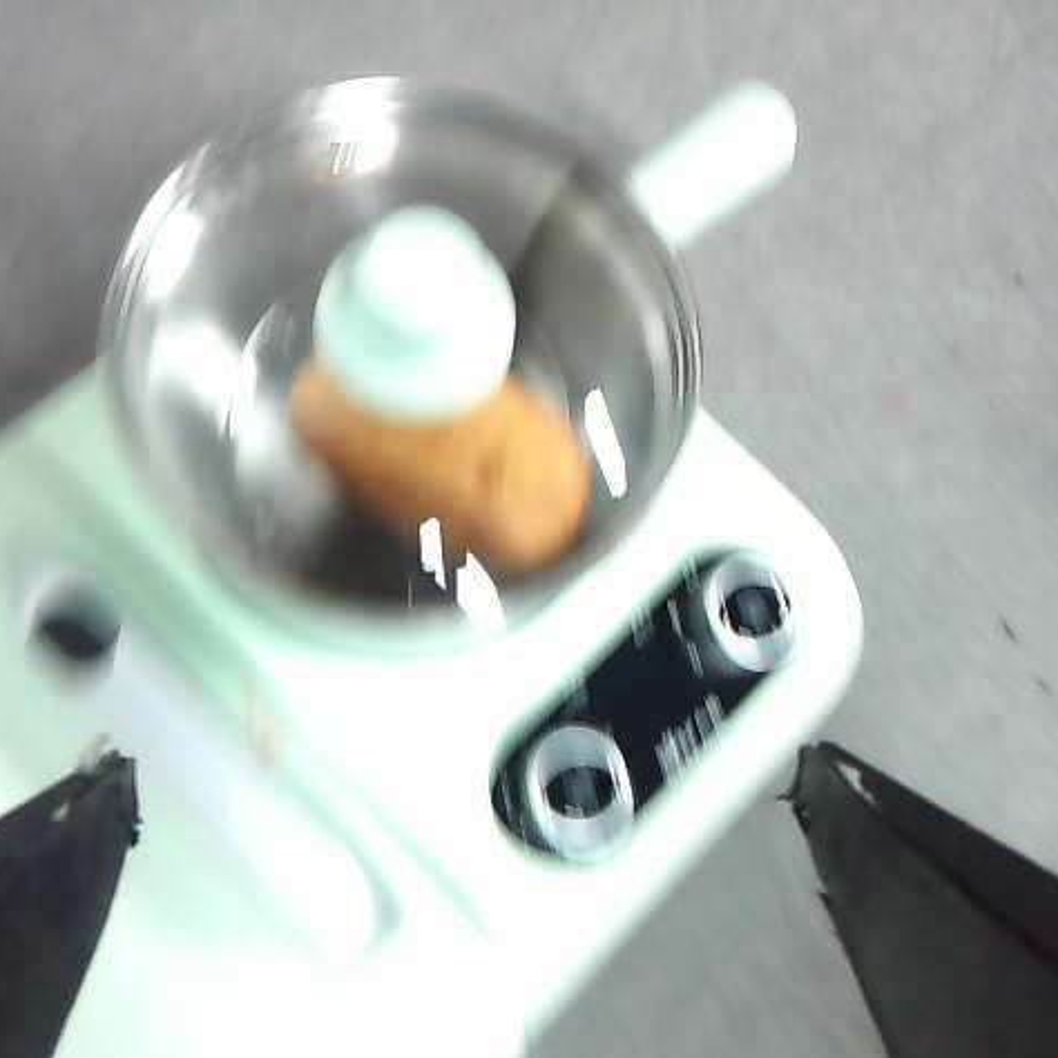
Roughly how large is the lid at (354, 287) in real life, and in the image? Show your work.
True span: about 15.2 cm
Edges: (242, 129), (564, 582)
Apparent span = sqrt((564 - 242)^2 + (582 - 129)^2) = 556 px
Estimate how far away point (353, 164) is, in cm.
29.4
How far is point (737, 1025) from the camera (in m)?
0.375
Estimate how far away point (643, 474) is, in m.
0.275
